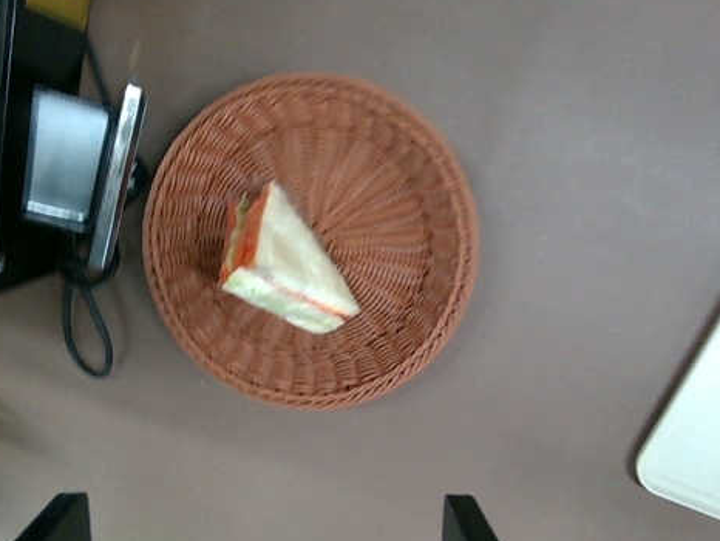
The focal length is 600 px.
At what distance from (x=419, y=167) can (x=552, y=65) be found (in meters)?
0.15

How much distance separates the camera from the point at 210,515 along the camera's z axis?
2.082ft

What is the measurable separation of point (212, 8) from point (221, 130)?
0.11 metres

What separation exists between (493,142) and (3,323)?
52.1 cm

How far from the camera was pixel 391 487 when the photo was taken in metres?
0.62

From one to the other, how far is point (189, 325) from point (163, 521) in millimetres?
255

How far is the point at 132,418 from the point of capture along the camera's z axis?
2.017 feet

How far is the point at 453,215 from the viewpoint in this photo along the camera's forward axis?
51.5 centimetres

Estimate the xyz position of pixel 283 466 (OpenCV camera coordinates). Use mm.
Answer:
(-82, 208, 621)

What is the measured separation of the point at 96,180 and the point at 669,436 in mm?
595

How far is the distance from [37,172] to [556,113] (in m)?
0.46

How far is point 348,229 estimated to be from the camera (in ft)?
1.81

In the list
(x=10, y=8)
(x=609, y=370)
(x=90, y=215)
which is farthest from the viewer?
(x=609, y=370)

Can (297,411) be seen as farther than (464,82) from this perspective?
Yes

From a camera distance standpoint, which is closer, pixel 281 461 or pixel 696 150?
pixel 696 150

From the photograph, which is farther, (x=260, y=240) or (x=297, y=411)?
(x=297, y=411)

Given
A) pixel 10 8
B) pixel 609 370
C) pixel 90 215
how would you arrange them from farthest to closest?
pixel 609 370
pixel 90 215
pixel 10 8

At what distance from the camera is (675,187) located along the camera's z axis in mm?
559

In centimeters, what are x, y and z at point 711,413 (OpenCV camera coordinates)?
(33.9, 13.9, 59.6)

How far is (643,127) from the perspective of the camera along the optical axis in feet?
1.80

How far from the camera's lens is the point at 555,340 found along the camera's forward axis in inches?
23.15

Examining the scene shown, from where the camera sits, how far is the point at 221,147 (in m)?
0.54

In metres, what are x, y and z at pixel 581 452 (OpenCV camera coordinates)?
(0.223, 0.184, 0.609)
